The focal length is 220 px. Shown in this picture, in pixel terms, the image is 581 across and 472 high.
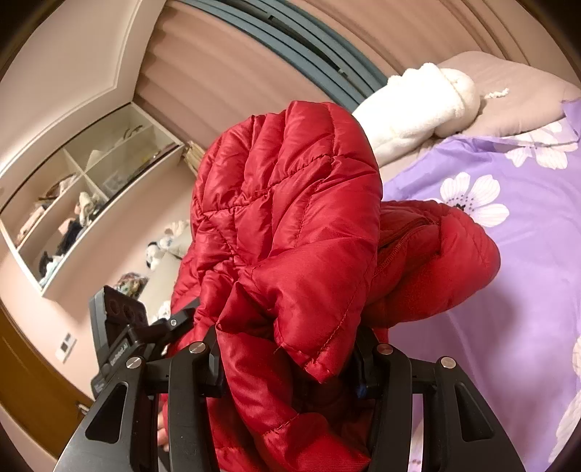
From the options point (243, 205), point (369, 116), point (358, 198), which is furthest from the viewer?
point (369, 116)

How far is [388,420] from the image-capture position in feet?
0.147

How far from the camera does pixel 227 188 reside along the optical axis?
125 millimetres

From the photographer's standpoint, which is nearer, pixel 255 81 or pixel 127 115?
pixel 255 81

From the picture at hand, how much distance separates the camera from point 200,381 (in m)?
0.068

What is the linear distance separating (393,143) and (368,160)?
0.521 metres

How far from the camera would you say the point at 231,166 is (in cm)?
12.8

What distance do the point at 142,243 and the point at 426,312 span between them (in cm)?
169.0

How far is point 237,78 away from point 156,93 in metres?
0.826

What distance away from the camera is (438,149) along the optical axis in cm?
40.1

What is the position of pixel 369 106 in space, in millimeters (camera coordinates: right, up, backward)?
(228, 414, -524)

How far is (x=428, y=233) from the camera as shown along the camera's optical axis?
0.352 feet

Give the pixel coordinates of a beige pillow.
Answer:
(515, 98)

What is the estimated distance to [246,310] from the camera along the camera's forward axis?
84 mm

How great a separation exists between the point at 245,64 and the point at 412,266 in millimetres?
1509

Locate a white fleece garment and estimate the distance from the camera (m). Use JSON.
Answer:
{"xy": [417, 109], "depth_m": 0.403}

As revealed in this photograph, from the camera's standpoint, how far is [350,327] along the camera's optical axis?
0.076m

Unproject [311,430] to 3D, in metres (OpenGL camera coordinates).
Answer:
(0.008, -0.065, -0.062)

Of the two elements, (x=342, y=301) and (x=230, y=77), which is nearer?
(x=342, y=301)
